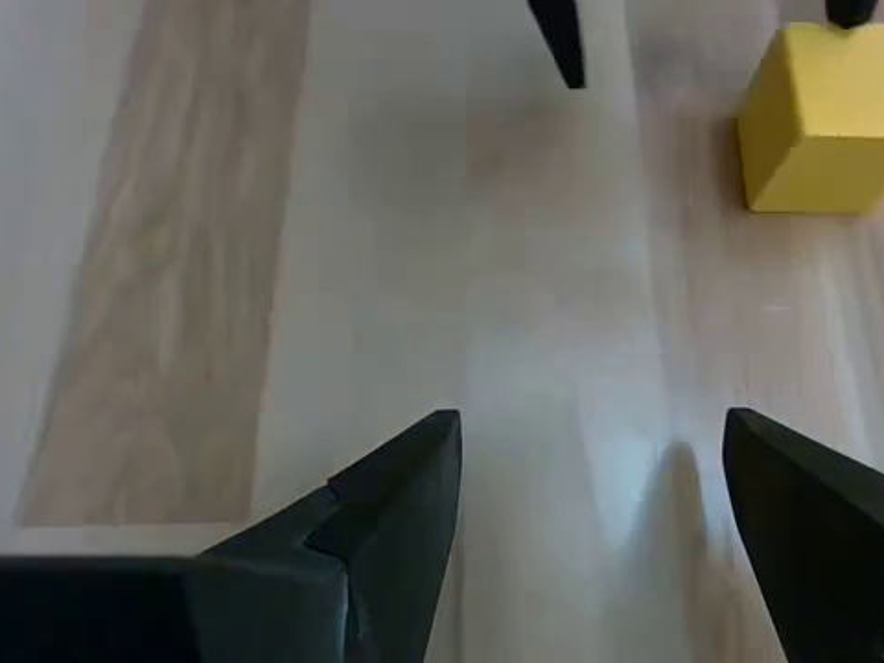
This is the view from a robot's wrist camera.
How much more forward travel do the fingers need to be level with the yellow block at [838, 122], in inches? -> 1.3 inches.
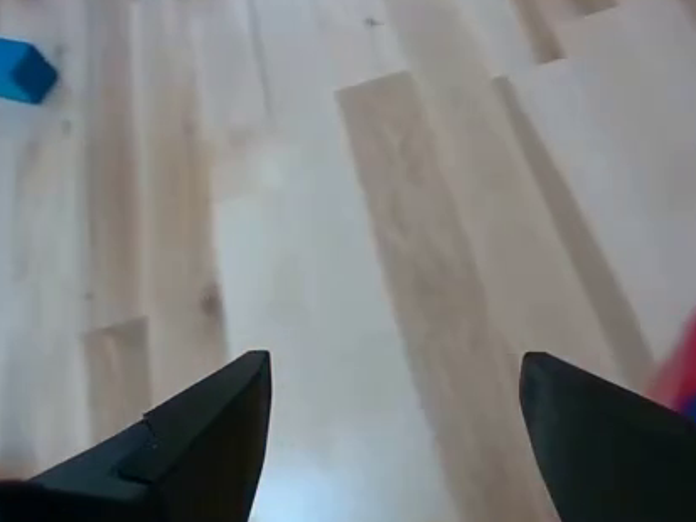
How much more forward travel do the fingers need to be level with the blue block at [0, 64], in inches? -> 11.6 inches.
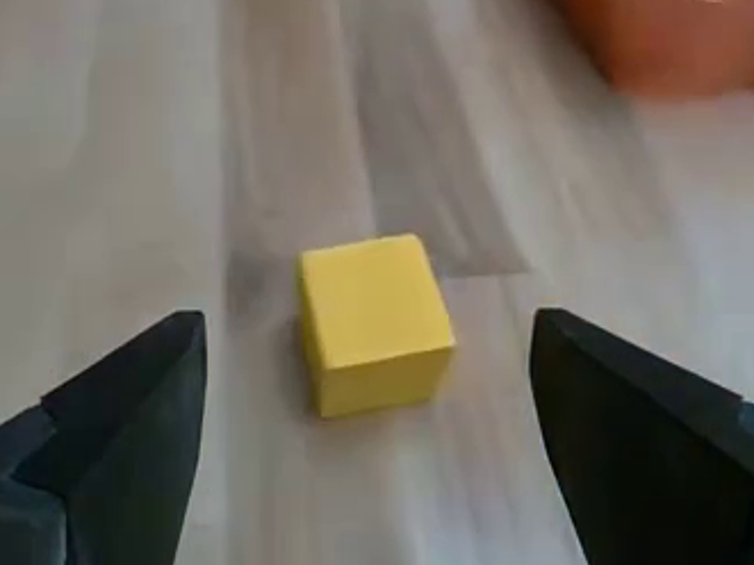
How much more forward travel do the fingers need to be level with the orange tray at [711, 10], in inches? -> 4.6 inches.
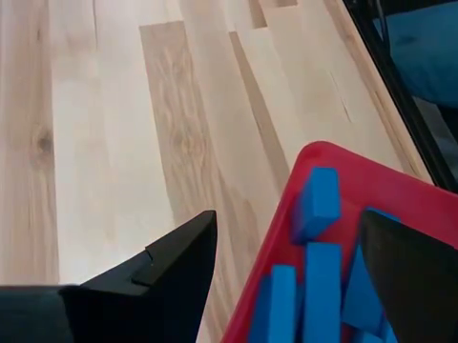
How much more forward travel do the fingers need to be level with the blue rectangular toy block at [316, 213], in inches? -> 2.1 inches.
